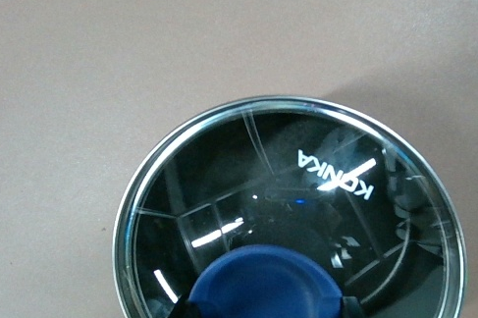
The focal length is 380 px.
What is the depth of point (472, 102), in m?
0.245
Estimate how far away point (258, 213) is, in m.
0.212
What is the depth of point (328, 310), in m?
0.133
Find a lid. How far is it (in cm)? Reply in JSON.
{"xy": [303, 175], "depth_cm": 19.9}
